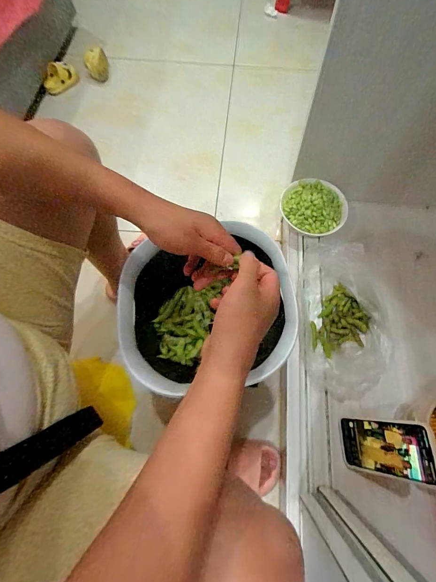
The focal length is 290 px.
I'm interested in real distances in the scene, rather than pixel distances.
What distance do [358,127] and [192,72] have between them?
823 millimetres

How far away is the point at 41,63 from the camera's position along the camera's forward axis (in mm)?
953

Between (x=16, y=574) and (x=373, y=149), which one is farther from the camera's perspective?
(x=373, y=149)

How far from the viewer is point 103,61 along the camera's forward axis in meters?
1.04

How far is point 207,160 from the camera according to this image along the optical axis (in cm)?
102.6

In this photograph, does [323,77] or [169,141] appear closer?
[323,77]

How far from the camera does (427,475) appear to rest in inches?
16.23

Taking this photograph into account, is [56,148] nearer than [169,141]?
Yes

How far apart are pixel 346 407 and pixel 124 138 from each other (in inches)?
43.38

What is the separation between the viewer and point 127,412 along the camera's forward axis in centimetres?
70.9

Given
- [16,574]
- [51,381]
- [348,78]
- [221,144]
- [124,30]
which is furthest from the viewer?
[124,30]

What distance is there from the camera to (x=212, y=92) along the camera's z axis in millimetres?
1085

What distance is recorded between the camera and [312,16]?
1095mm

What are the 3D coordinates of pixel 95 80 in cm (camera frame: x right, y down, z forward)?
(-46.5, -80.9, 106.1)

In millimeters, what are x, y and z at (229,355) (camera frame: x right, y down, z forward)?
(11, 53, 258)

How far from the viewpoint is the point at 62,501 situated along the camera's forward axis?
1.076 ft

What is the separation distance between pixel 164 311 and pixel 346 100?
560 mm

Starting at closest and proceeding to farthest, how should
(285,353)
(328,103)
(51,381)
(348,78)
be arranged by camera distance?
(51,381), (285,353), (348,78), (328,103)

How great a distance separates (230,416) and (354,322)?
0.45 m

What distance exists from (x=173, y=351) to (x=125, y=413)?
0.27 m

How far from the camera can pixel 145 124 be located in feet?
3.51

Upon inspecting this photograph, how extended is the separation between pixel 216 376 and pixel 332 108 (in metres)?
0.61

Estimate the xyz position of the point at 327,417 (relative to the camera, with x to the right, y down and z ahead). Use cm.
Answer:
(21.1, 23.2, 56.0)
